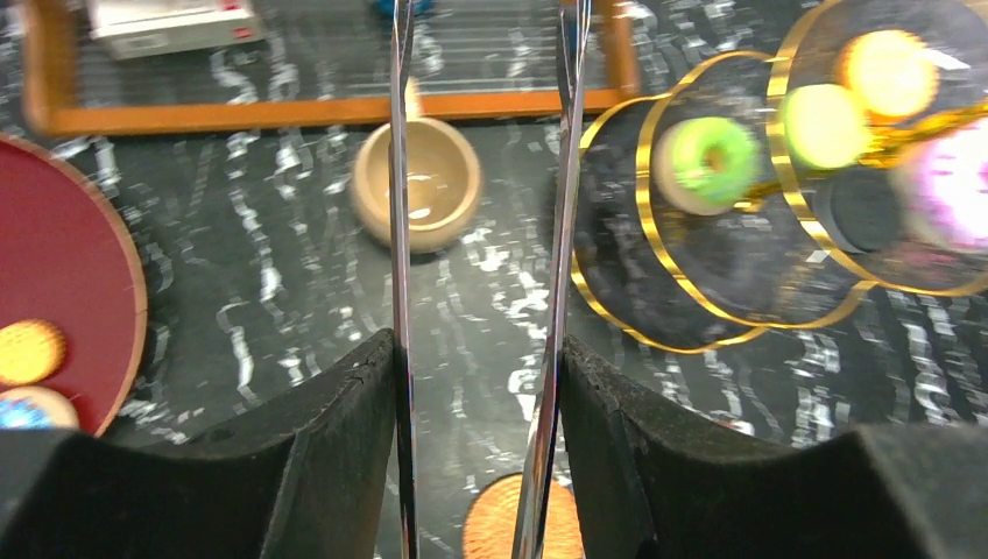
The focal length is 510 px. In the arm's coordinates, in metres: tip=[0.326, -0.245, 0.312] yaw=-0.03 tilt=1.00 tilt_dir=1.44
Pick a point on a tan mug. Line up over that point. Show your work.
Tan mug: pixel (444, 163)
Where the gripper would land: (432, 344)
Gap right in the image ≈ 0.005 m
Gap up in the image ≈ 0.140 m
Image right, in the arm's axes = (cos(yaw), sin(yaw)) = (cos(-0.03), sin(-0.03)) = (1.000, -0.030)
Image up, in the arm's axes = (-sin(yaw), cos(yaw)) = (0.030, 1.000)
Move = gap right × image right + gap up × image up = 0.005 × (1.000, -0.030) + 0.140 × (0.030, 1.000) = (0.009, 0.140) m
New position = tip + move = (0.326, -0.245) + (0.009, 0.140) = (0.335, -0.105) m
Length of the move = √(0.009² + 0.140²) = 0.140 m
Lined up to begin with (within 0.02 m)? 0.140 ≥ 0.02, so no
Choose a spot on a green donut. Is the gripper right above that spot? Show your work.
Green donut: pixel (714, 146)
Where the gripper would land: (432, 344)
Gap right in the image ≈ 0.181 m
Gap up in the image ≈ 0.132 m
Image right, in the arm's axes = (cos(yaw), sin(yaw)) = (cos(-0.03), sin(-0.03)) = (1.000, -0.030)
Image up, in the arm's axes = (-sin(yaw), cos(yaw)) = (0.030, 1.000)
Move = gap right × image right + gap up × image up = 0.181 × (1.000, -0.030) + 0.132 × (0.030, 1.000) = (0.185, 0.127) m
New position = tip + move = (0.326, -0.245) + (0.185, 0.127) = (0.511, -0.118) m
Length of the move = √(0.185² + 0.127²) = 0.224 m
Lined up (within 0.02 m)? 0.224 ≥ 0.02, so no
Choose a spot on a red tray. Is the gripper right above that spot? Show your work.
Red tray: pixel (70, 261)
Where the gripper would land: (432, 344)
Gap right in the image ≈ -0.291 m
Gap up in the image ≈ 0.065 m
Image right, in the arm's axes = (cos(yaw), sin(yaw)) = (cos(-0.03), sin(-0.03)) = (1.000, -0.030)
Image up, in the arm's axes = (-sin(yaw), cos(yaw)) = (0.030, 1.000)
Move = gap right × image right + gap up × image up = -0.291 × (1.000, -0.030) + 0.065 × (0.030, 1.000) = (-0.289, 0.074) m
New position = tip + move = (0.326, -0.245) + (-0.289, 0.074) = (0.037, -0.171) m
Length of the move = √((-0.289)² + 0.074²) = 0.298 m
Lined up (within 0.02 m)? 0.298 ≥ 0.02, so no
